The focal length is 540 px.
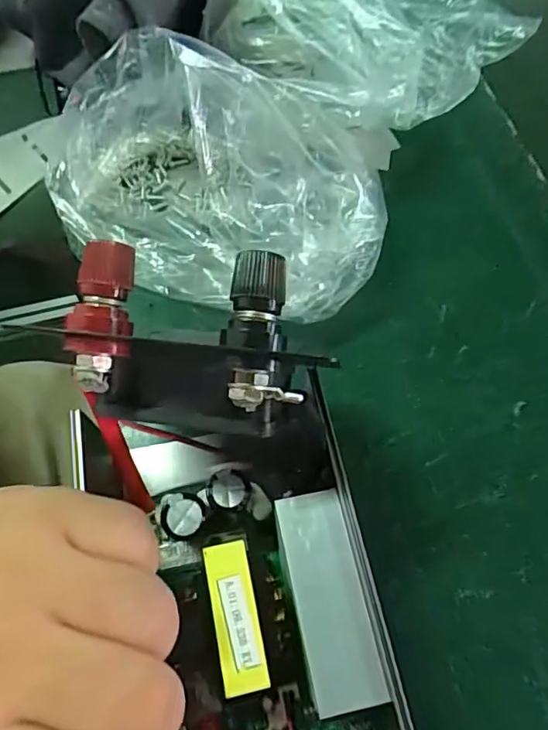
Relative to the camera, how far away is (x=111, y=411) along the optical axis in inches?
6.81

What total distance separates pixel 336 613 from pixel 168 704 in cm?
6.2

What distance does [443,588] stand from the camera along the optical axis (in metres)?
0.238

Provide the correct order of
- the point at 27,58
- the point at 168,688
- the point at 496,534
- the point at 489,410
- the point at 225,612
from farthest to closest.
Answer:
1. the point at 27,58
2. the point at 489,410
3. the point at 496,534
4. the point at 225,612
5. the point at 168,688

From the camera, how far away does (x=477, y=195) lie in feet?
1.087

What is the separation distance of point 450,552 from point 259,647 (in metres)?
0.109

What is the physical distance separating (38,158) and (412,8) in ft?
0.925

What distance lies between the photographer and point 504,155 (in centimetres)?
34.6

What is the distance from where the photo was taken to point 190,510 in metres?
0.203

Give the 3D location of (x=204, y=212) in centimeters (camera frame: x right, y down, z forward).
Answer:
(-4.1, -8.9, 31.4)

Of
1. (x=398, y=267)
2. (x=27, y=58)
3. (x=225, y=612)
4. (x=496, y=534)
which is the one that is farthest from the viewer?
(x=27, y=58)

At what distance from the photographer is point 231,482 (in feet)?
0.699

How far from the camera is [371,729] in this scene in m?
0.208

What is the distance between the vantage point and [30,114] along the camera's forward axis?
1.091 feet

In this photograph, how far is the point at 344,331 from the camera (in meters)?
0.289

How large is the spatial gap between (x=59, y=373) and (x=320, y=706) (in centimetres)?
30.7

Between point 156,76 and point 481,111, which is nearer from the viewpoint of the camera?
point 156,76

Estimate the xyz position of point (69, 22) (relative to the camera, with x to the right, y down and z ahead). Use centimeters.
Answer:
(-12.5, -21.0, 32.7)

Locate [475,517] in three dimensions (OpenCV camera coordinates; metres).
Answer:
(0.094, 0.072, 0.251)

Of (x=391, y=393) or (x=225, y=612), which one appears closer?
(x=225, y=612)

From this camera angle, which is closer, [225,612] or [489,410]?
[225,612]

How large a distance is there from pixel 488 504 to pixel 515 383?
6.8 centimetres

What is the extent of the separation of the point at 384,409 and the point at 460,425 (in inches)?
1.54
